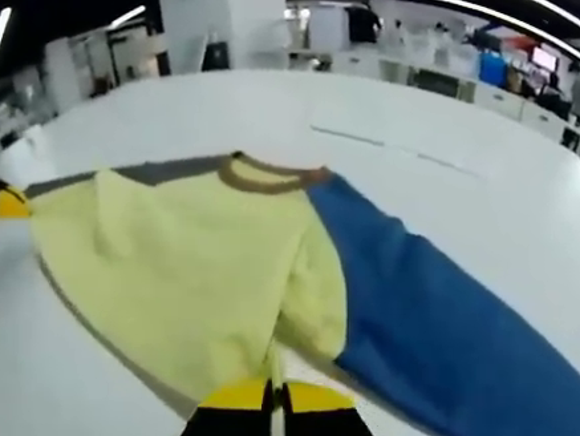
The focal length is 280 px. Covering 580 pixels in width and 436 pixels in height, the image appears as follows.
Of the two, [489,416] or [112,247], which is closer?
[489,416]

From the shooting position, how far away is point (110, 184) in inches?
11.09

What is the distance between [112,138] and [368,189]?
1.835 feet

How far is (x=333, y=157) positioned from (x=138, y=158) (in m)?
0.308

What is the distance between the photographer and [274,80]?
0.856m

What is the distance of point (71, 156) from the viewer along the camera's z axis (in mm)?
498

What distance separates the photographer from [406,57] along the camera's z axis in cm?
182.9

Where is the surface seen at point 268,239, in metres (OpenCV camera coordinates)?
(-0.017, 0.018, 0.227)

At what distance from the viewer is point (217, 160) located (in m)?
0.363

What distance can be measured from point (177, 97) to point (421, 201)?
78.7 cm

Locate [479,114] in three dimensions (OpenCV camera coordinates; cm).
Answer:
(54.5, -31.8, 64.3)

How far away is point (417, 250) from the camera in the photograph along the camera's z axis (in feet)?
0.726

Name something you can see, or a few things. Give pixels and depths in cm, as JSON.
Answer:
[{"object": "blue sleeve", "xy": [467, 335], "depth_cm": 15.5}]

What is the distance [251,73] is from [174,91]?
30.5cm

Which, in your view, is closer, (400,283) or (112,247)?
(400,283)

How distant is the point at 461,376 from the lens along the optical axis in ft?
0.434

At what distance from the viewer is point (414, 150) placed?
0.391 m

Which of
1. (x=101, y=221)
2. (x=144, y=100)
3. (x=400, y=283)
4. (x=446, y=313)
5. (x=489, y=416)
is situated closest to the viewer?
(x=489, y=416)
